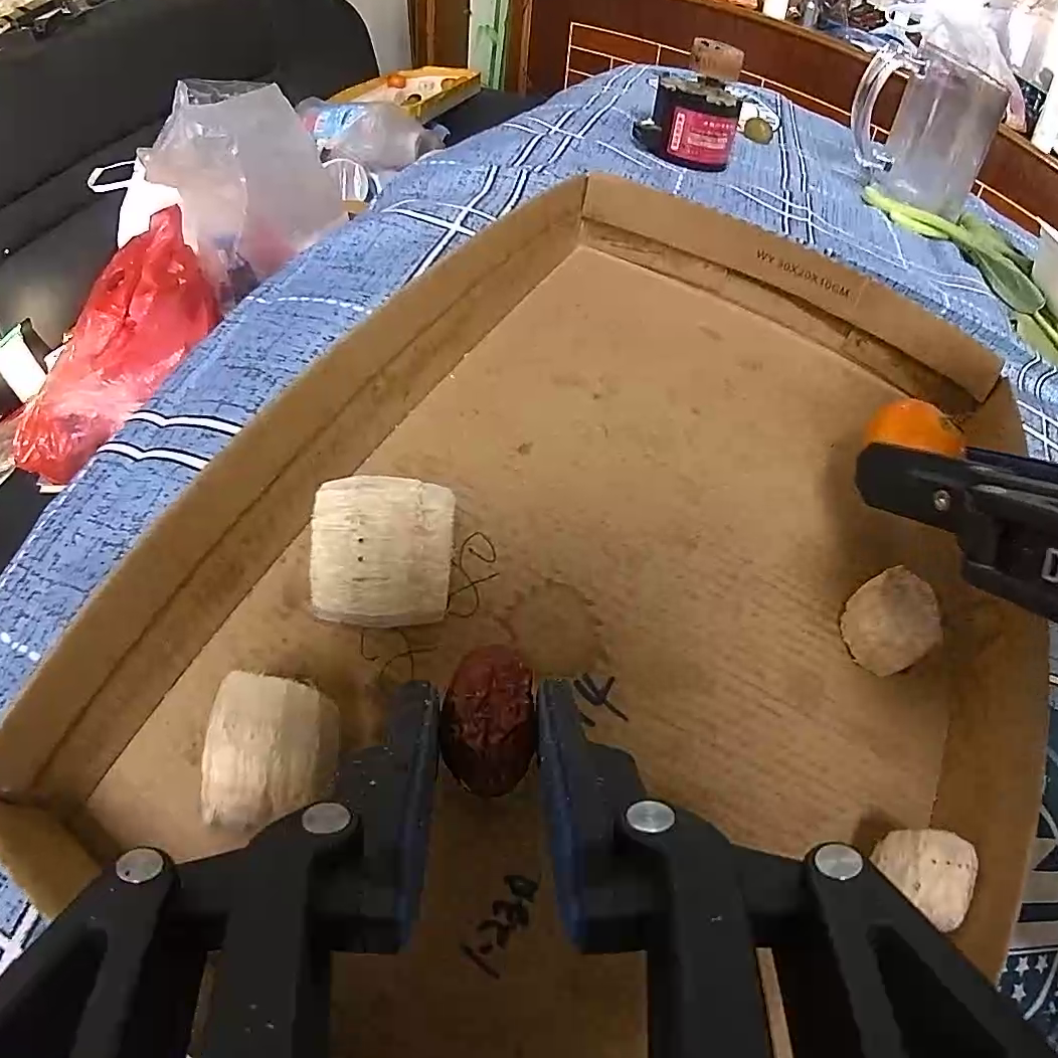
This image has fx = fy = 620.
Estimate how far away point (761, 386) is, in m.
0.209
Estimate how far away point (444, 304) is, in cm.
18.7
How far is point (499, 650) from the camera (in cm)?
12.7
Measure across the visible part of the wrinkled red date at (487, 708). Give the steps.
Real span ≈ 3.1 cm
Opposite edges: (487, 647), (487, 797)
Span in pixels = 797 - 647 = 150 px
